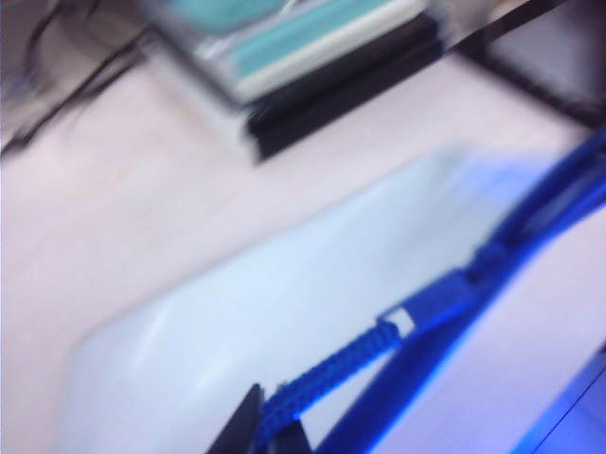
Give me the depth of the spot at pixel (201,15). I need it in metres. About 0.416 metres.
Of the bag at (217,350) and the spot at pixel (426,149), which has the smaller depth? The bag at (217,350) is nearer.
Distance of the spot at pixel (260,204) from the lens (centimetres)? It's about 40.8 centimetres away.
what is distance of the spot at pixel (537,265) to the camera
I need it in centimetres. Roughly 36.4 centimetres from the viewpoint.
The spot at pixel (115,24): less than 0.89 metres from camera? Yes
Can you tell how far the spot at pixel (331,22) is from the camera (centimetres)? 43.7 centimetres from the camera.
